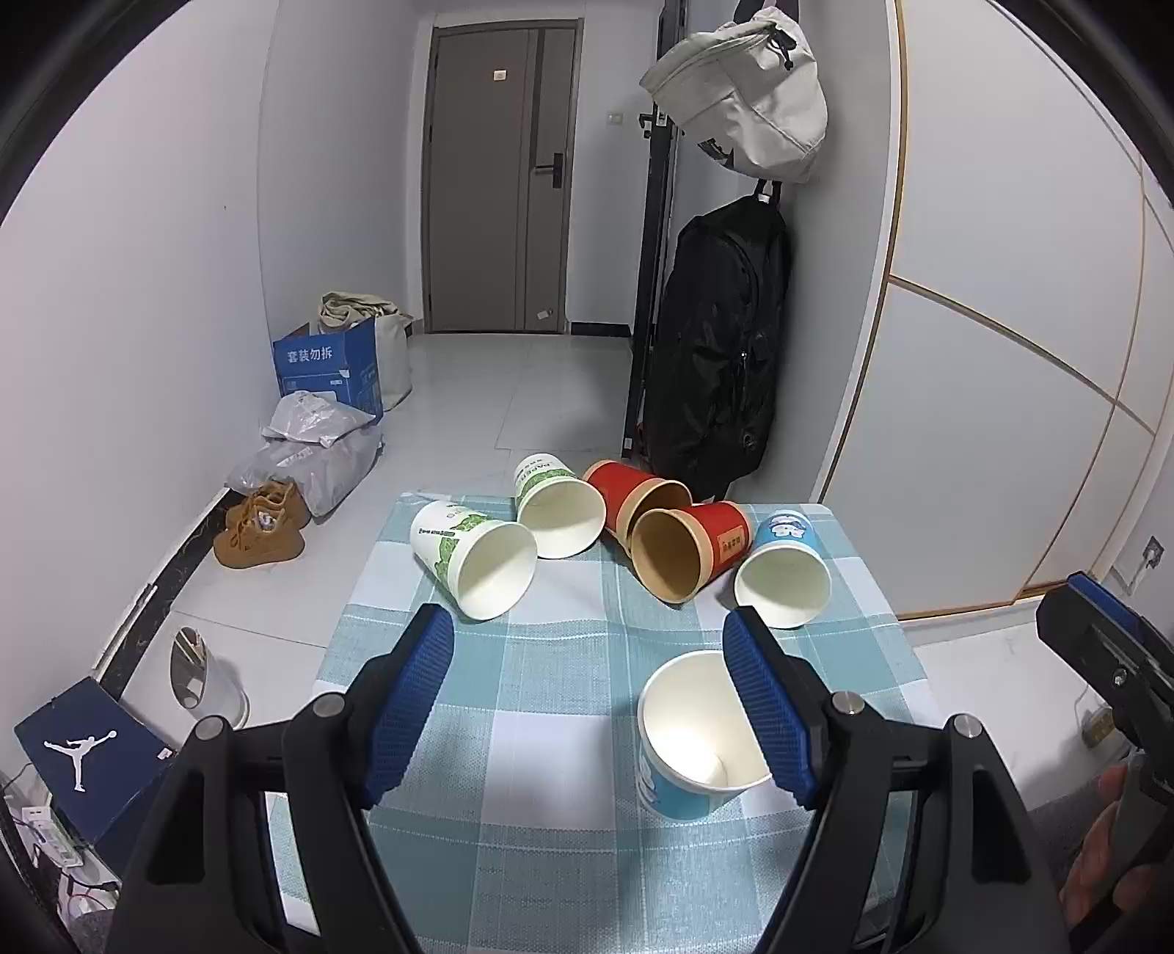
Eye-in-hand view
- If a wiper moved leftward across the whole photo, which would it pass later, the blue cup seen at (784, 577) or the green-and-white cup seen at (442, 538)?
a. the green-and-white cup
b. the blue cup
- a
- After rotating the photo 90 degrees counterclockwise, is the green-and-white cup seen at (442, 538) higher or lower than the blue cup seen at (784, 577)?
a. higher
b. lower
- b
